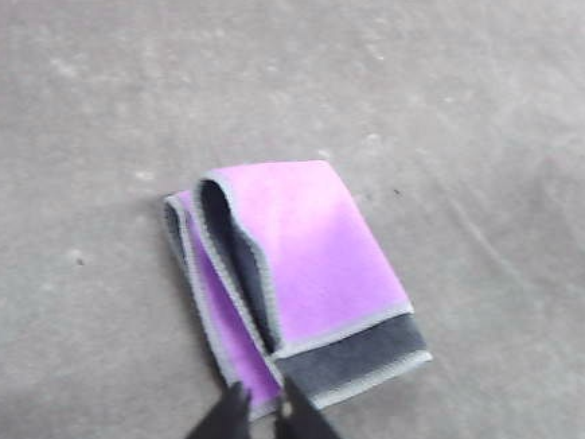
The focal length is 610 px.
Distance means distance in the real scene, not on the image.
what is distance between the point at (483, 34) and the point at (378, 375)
About 38.5cm.
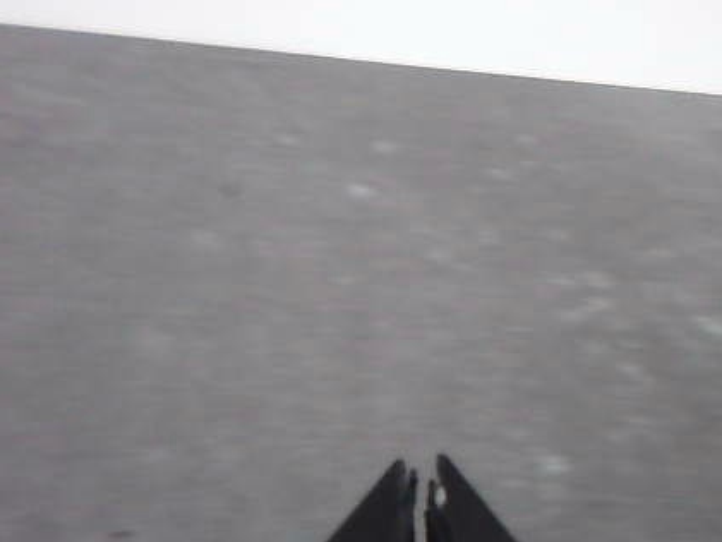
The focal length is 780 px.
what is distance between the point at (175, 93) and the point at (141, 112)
About 4.8cm.
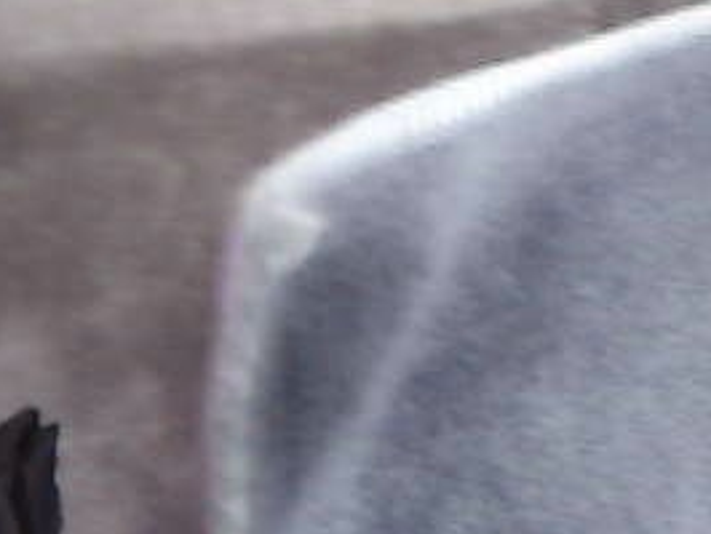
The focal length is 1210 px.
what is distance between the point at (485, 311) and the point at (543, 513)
About 3.1cm.
